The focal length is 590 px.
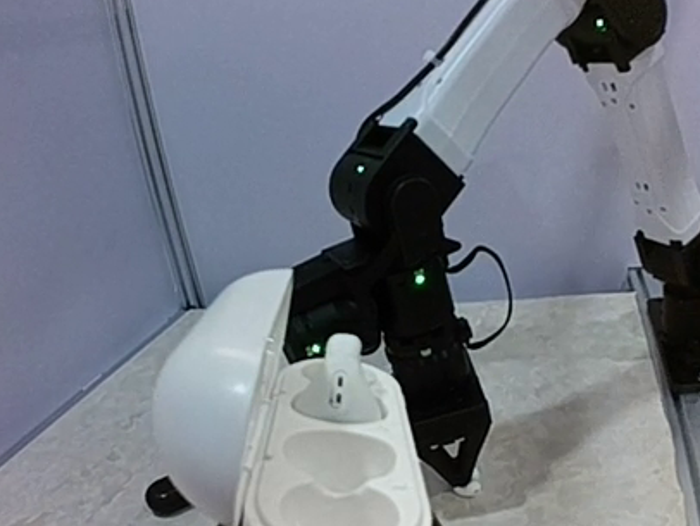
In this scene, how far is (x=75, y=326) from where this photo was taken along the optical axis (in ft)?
2.557

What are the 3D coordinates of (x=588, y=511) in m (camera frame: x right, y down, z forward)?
(0.188, 0.196, 0.409)

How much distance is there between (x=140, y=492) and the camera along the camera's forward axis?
529mm

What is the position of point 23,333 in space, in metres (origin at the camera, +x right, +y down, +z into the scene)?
(-0.427, 0.098, 0.687)

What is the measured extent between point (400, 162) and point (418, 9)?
47.7cm

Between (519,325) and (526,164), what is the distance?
0.222 meters

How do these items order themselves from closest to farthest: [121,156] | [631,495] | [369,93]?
[631,495], [369,93], [121,156]

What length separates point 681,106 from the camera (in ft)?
2.227

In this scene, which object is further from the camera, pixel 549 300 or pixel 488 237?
pixel 488 237

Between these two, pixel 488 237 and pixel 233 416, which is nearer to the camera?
pixel 233 416

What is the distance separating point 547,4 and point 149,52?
726mm

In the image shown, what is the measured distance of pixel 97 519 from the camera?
19.41 inches

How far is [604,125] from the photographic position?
725 millimetres

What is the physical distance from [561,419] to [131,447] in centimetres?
45.5

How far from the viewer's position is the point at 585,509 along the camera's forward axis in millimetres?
412

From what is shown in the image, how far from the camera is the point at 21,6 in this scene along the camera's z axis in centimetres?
67.7

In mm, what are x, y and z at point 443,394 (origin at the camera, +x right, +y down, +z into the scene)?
(68, 95, 418)

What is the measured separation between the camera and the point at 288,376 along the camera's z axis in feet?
0.322

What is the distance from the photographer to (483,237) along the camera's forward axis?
0.834m

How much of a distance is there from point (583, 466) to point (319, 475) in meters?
0.457

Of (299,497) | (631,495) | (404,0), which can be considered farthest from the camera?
(404,0)

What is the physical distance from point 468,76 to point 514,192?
450 millimetres

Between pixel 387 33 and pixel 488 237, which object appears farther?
pixel 488 237
